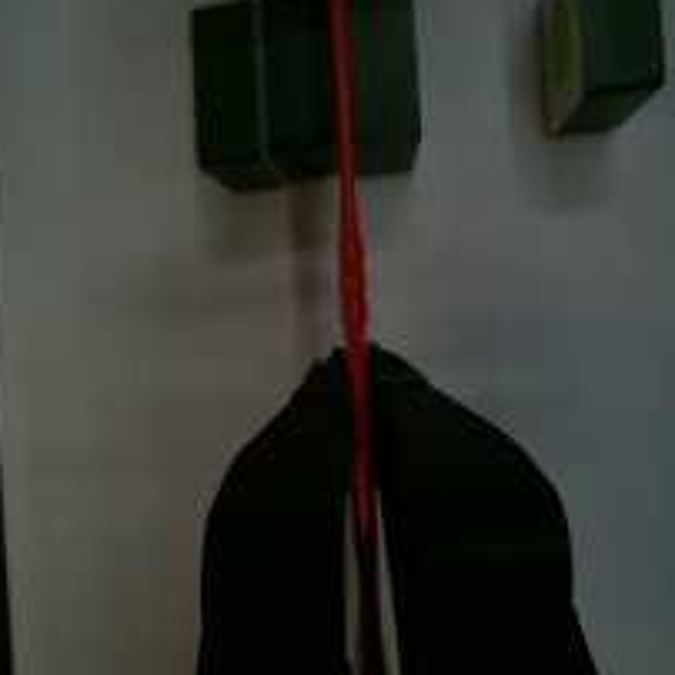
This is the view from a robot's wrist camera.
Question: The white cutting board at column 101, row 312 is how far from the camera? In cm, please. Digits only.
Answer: 20.1

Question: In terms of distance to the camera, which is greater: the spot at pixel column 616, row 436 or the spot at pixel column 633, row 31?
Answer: spot at pixel column 616, row 436

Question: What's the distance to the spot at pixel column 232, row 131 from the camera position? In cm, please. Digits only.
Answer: 15.4

